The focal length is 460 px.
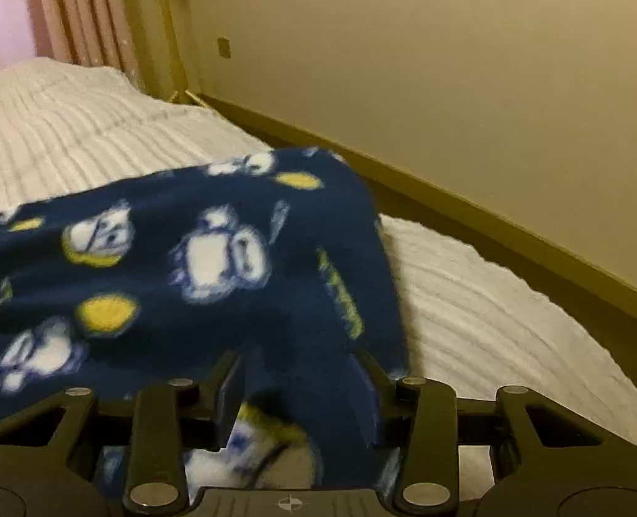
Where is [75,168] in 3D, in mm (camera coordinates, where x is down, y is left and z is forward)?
(-101, 268, 463)

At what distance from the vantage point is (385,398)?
0.318 feet

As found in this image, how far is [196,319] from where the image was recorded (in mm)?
217

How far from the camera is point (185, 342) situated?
0.21 metres

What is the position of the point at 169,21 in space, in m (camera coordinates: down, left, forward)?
(-0.954, 0.581, 1.638)

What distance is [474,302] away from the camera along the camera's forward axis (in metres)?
0.29

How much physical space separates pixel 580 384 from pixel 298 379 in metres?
0.17

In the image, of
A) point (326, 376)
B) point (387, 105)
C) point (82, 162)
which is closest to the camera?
point (326, 376)

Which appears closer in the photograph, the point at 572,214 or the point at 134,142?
the point at 134,142

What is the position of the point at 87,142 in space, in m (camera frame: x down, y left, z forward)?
(-0.143, 0.280, 0.511)

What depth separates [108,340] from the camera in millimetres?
212

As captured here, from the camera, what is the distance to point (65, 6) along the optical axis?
134.4 centimetres

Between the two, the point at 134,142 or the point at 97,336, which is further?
the point at 134,142

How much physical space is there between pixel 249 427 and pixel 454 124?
1160 mm

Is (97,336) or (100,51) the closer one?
(97,336)

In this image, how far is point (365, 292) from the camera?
0.24 m

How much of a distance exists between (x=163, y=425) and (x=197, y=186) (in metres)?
0.23

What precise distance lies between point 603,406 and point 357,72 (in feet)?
4.17

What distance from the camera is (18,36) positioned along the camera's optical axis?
124.0cm

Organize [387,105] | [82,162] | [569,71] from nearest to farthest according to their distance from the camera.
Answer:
1. [82,162]
2. [569,71]
3. [387,105]

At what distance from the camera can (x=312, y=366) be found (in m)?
0.20

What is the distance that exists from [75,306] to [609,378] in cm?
32.7

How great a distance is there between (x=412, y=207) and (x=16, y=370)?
4.268ft
